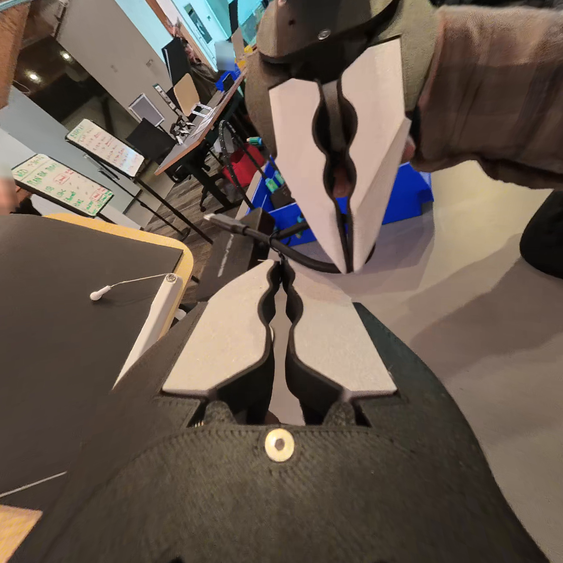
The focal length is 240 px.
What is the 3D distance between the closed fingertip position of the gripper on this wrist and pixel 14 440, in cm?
29.4

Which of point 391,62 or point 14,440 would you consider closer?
point 391,62

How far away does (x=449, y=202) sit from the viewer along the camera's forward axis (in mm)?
335

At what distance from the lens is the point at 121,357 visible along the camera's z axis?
25.9cm

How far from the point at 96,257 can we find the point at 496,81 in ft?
1.434

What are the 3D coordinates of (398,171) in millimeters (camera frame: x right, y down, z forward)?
(144, -134, 289)

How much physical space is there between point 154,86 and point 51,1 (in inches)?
174.65

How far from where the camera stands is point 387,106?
0.320 ft

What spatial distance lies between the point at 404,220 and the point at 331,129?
0.897ft

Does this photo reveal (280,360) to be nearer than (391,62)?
No

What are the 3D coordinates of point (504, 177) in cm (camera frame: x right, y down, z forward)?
(19.5, -9.1, 20.7)

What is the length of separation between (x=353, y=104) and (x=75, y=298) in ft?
1.139

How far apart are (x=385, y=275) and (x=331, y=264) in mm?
247

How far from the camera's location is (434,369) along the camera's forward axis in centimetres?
24.5

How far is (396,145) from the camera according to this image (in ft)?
0.311

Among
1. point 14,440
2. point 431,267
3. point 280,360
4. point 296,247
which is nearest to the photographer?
point 14,440

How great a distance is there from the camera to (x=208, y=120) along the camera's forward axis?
7.158 feet

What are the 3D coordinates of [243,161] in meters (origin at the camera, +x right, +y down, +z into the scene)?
(-0.406, -1.284, 2.527)

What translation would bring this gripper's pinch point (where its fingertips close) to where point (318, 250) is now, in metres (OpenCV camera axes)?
(0.067, -0.047, 0.294)

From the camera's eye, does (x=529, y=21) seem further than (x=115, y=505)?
Yes

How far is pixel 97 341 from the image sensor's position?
10.39 inches

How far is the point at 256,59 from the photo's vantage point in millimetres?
130

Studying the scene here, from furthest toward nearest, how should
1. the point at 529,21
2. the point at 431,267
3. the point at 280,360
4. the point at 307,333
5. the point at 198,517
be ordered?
the point at 280,360 → the point at 431,267 → the point at 529,21 → the point at 307,333 → the point at 198,517

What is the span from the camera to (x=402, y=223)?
36.1cm

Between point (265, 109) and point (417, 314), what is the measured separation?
0.267 m

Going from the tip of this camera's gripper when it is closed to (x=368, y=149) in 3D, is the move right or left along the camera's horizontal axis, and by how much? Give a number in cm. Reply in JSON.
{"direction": "right", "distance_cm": 3.5}

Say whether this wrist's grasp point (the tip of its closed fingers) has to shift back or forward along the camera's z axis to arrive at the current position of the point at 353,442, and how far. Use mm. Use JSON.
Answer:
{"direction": "back", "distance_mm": 93}
